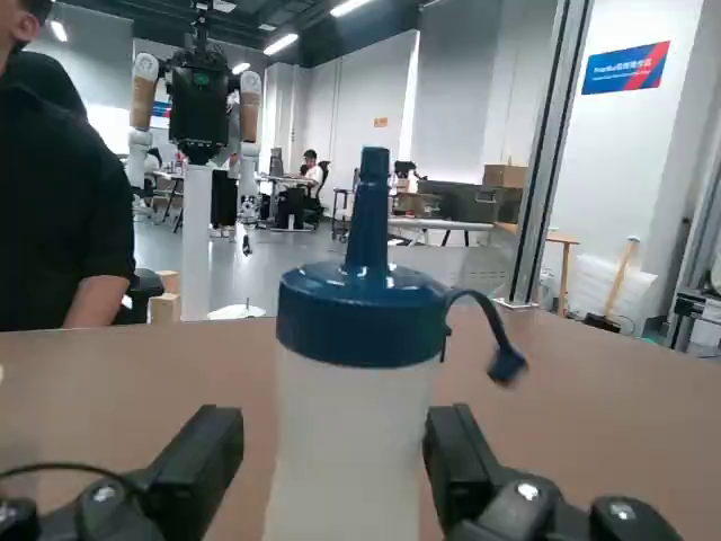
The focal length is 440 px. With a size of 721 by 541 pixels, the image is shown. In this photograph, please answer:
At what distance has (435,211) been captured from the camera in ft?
8.56

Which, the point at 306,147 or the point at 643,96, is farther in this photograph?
the point at 306,147

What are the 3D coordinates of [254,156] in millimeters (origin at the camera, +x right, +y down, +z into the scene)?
(-515, -558, 2038)

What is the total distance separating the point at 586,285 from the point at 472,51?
119.83 inches

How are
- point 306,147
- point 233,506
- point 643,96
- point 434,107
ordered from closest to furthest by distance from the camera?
point 233,506 < point 643,96 < point 434,107 < point 306,147

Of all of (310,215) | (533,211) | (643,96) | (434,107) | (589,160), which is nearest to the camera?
(533,211)

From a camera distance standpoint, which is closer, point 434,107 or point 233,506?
point 233,506

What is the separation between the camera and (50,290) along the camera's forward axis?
30.43 inches

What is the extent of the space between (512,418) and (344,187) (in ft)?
21.29

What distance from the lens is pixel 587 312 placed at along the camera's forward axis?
3378mm

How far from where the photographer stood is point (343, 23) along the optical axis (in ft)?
20.55

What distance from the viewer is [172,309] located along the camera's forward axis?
178.1 cm

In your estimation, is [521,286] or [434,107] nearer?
[521,286]

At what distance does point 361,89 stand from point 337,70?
0.56 m

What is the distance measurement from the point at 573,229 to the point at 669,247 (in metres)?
0.67

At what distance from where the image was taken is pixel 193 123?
1.81m

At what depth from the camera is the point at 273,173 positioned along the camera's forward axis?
21.170 ft

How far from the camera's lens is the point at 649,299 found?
10.055 ft

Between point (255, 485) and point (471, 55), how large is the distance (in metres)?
5.48

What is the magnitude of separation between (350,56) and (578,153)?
4118 millimetres

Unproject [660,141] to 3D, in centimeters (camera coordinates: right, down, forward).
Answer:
(201.6, -90.9, 293.3)

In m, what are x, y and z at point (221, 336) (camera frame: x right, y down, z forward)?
(-0.162, 0.069, 0.493)

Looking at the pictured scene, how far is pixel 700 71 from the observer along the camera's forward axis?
111.02 inches
